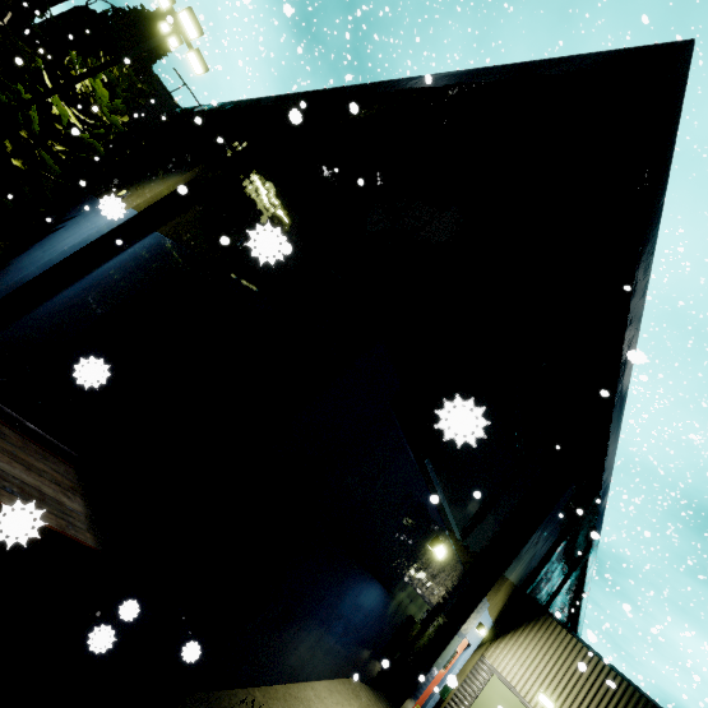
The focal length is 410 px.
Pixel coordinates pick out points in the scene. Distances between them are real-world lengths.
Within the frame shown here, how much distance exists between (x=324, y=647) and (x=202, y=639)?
3.09 meters

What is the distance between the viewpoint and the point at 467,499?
9.33 m

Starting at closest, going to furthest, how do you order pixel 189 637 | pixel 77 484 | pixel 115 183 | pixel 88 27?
1. pixel 77 484
2. pixel 189 637
3. pixel 88 27
4. pixel 115 183

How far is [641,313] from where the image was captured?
27.8 feet

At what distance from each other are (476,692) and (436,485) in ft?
32.8

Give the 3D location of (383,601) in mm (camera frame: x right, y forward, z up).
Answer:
(594, 8237, -5025)

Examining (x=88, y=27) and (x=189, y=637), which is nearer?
(x=189, y=637)

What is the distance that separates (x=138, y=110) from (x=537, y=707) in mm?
30680

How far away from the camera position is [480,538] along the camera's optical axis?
10.5 meters

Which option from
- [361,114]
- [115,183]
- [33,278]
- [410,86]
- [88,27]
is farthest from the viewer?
[115,183]

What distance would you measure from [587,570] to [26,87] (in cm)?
2789

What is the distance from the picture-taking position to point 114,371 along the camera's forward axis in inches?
267

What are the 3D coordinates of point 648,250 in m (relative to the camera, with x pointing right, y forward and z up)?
(5.25, 7.32, 1.84)

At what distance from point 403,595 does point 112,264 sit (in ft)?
35.0

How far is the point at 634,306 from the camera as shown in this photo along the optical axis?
8.03 m

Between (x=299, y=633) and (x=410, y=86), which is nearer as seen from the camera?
(x=299, y=633)

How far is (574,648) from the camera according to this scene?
12862mm

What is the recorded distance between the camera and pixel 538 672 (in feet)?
41.8

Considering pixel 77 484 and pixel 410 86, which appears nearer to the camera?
pixel 77 484

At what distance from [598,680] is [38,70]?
84.6 feet

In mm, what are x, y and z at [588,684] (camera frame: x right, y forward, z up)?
(7060, 12207, -9940)

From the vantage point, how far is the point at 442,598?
10412 millimetres

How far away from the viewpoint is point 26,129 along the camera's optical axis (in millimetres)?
12841
